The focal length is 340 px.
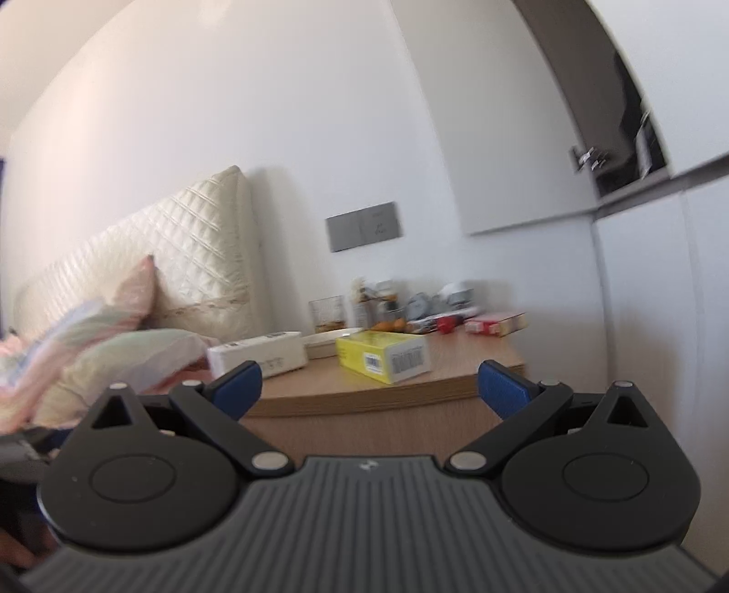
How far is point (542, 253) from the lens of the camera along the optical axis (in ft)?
2.325

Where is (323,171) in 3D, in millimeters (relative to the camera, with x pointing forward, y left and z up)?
(817, 118, 277)

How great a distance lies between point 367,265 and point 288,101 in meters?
0.512

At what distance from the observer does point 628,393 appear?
0.230 feet

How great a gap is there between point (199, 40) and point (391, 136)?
87.8 cm

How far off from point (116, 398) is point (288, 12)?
1.200m

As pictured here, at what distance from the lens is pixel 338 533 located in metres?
0.039

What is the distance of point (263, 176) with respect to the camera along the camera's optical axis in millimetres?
852

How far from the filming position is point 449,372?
0.331 m

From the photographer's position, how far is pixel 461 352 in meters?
0.397

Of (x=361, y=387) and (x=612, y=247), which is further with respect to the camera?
(x=612, y=247)

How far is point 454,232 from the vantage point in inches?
29.66

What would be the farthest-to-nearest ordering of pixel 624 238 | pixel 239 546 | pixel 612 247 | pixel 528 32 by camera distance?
pixel 528 32
pixel 612 247
pixel 624 238
pixel 239 546

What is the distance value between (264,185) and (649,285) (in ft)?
3.023

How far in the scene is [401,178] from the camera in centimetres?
77.5

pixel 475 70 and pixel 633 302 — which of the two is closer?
pixel 633 302

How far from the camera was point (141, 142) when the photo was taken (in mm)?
950

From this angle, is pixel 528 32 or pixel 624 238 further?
pixel 528 32

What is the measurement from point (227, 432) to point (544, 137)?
0.834 meters

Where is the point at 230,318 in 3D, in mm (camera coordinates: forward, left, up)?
(731, 321, -83)

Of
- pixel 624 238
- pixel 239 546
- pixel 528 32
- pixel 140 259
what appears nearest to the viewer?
pixel 239 546

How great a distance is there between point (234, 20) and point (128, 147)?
2.003 ft

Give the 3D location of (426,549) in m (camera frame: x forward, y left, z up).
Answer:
(0.035, -0.008, -0.037)
